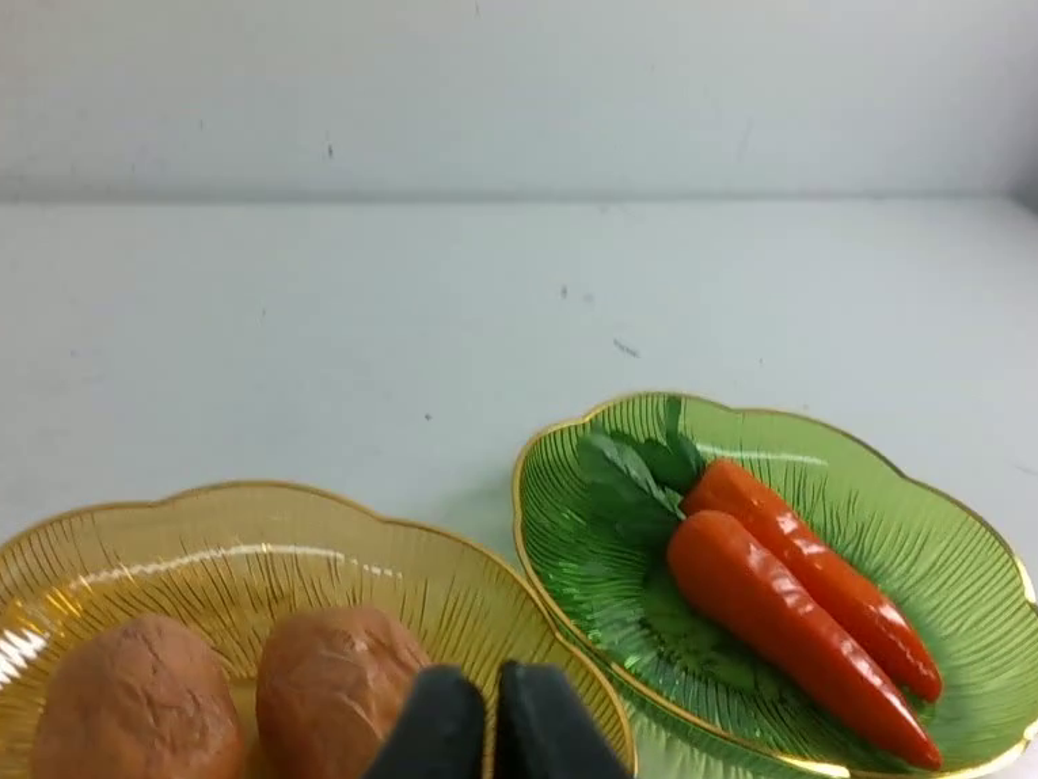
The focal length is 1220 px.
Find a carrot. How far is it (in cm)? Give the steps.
Location: (729, 490)
Endpoints: (700, 478), (936, 666)
Apparent size = sqrt((936 - 700)^2 + (666 - 478)^2) = 302 px
Real size: about 13.1 cm
Distance from the camera = focal length * real size / apparent size = 1220 * 13.1 / 302 = 52.9 cm
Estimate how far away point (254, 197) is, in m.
0.801
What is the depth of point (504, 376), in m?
0.689
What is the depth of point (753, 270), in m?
0.872
